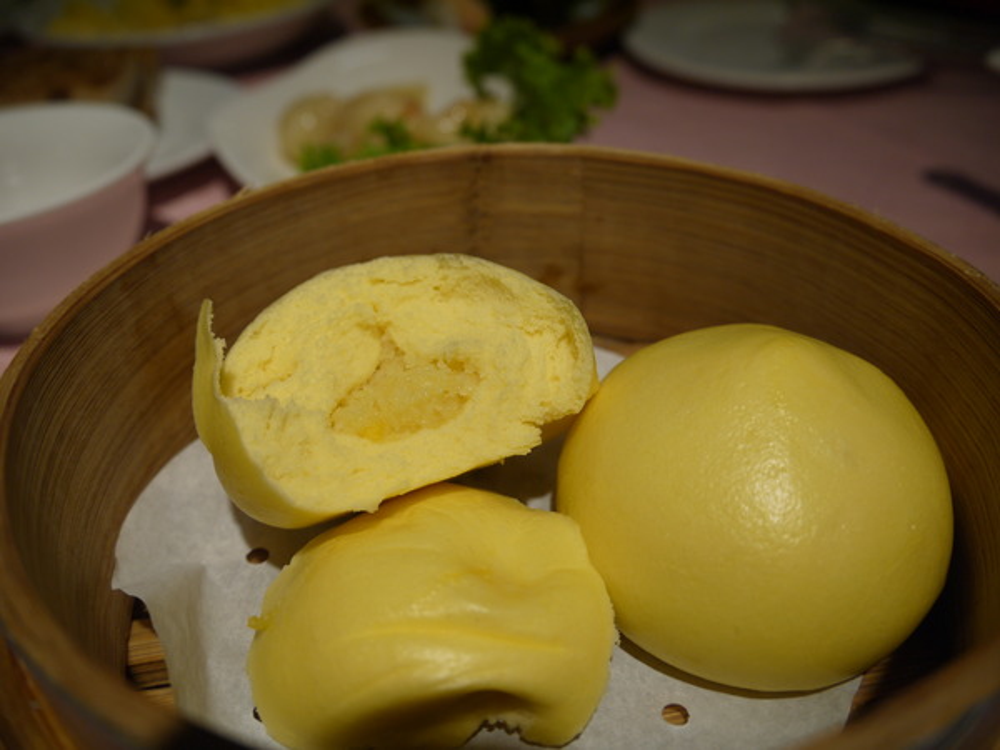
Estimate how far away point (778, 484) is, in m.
0.118
